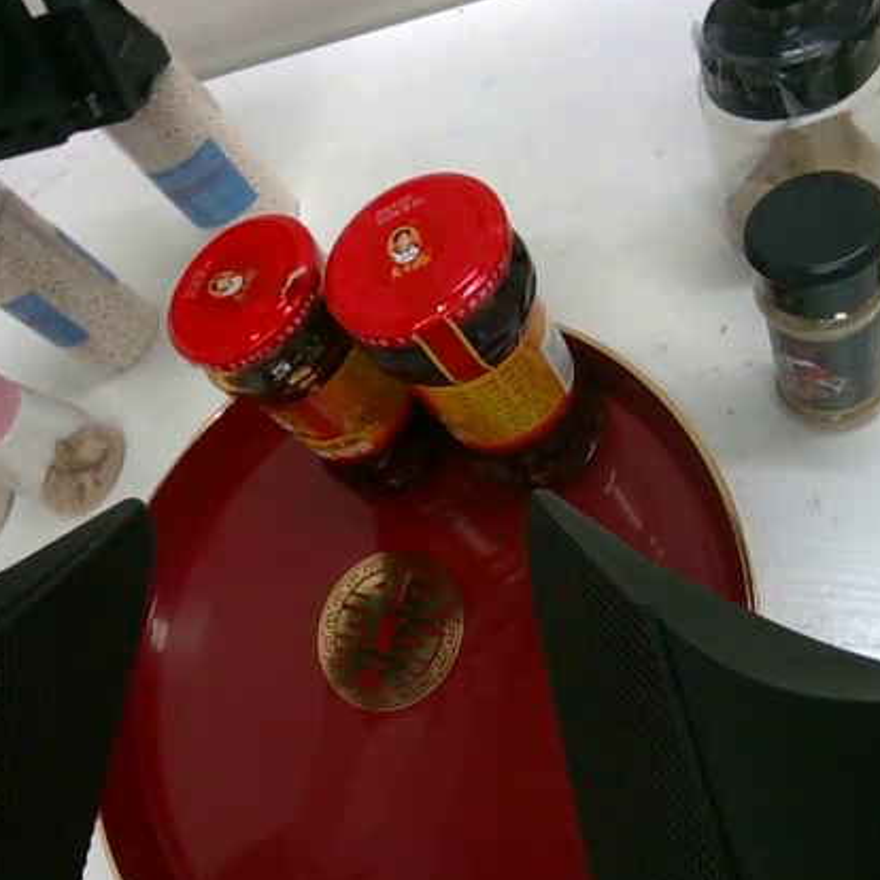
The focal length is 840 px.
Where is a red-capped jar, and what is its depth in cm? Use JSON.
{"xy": [430, 285], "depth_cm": 26.1}
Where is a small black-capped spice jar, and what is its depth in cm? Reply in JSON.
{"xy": [821, 232], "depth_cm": 24.3}
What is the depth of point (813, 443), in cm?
31.8
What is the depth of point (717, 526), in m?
0.31
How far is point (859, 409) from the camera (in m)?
0.30
